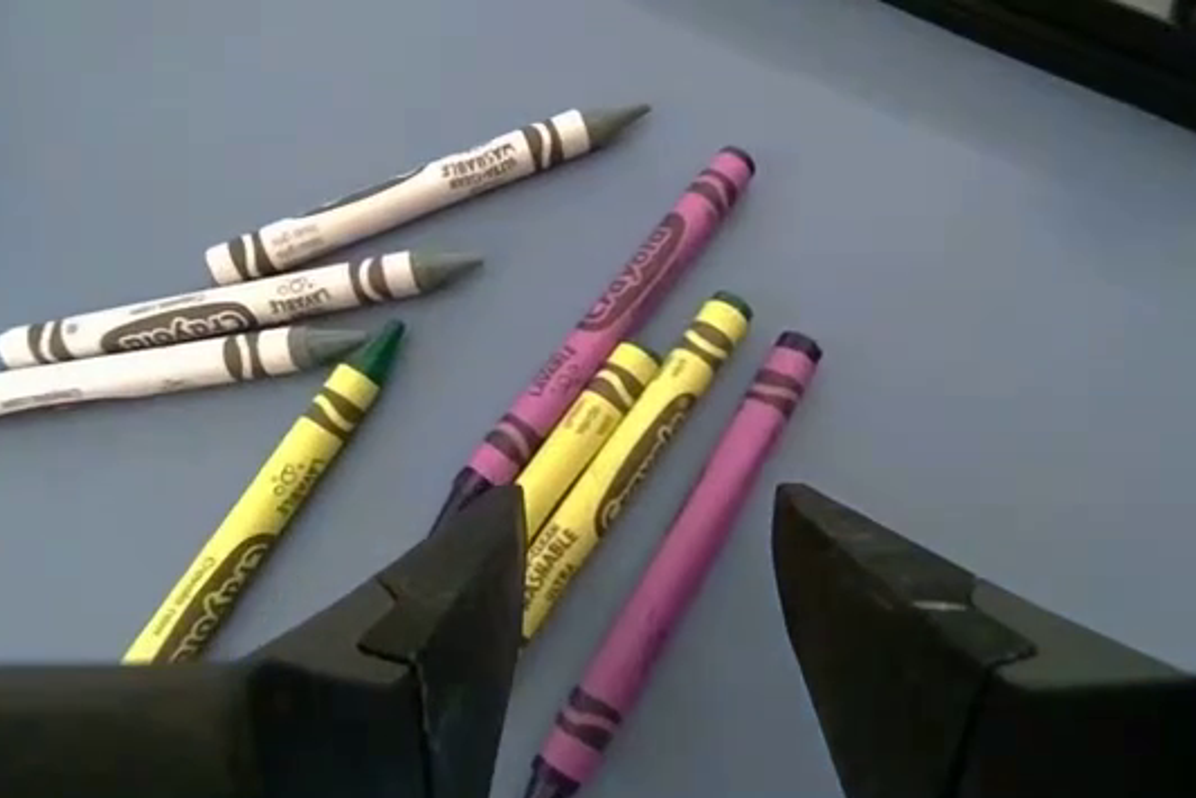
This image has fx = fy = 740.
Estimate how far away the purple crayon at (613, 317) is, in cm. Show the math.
Physical size: about 8.6 cm
Opposite edges: (458, 509), (747, 154)
Apparent size = sqrt((747 - 458)^2 + (509 - 154)^2) = 458 px
Distance from the camera = focal length * physical size / apparent size = 740 * 8.6 / 458 = 13.9 cm
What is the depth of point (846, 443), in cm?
12.4
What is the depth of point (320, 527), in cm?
12.6
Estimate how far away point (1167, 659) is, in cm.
11.0
